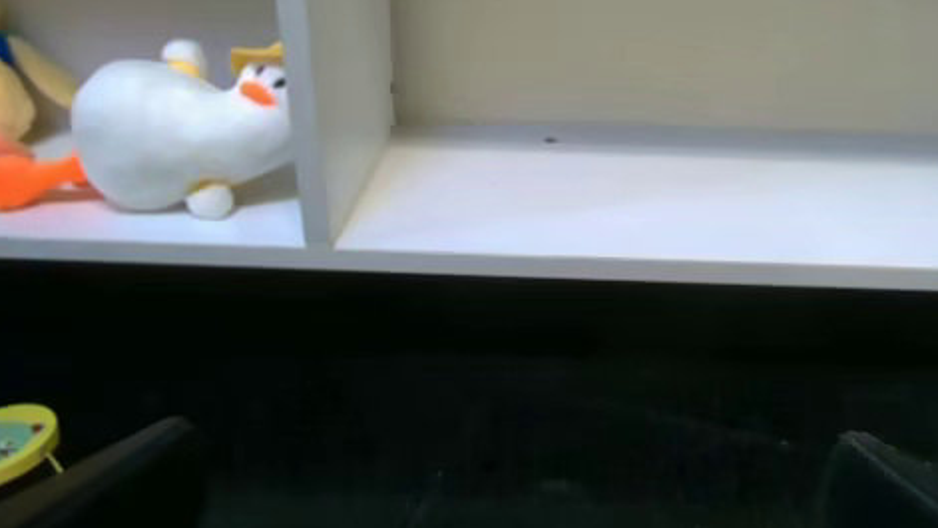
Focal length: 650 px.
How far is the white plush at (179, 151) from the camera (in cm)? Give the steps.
Real size ≈ 6.5 cm
Edges: (178, 201), (183, 73)
Apparent size = √((183 - 178)² + (201 - 73)²) = 128 px
Depth = focal length · real size / apparent size = 650 · 6.5 / 128 = 33.0 cm
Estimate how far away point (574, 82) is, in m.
0.473
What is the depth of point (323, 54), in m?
0.292
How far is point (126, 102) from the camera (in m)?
0.315
